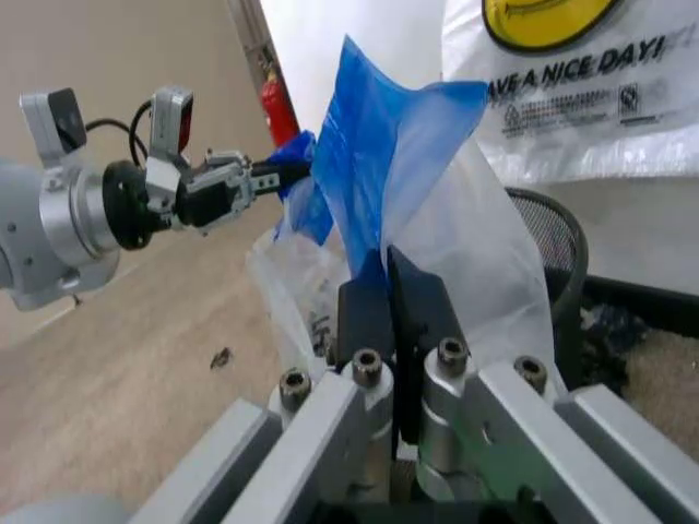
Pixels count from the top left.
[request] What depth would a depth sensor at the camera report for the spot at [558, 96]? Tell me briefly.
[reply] In this image, the depth of the spot at [558, 96] is roughly 43.4 cm.
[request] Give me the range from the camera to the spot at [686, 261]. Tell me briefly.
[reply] The distance between the lens and the spot at [686, 261] is 44.8 cm.
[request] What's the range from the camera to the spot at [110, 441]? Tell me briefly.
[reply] The range from the camera to the spot at [110, 441] is 86.3 cm.
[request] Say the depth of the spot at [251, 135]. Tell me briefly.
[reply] The distance between the lens and the spot at [251, 135] is 227.0 cm.
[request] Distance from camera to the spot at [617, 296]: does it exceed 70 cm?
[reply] no
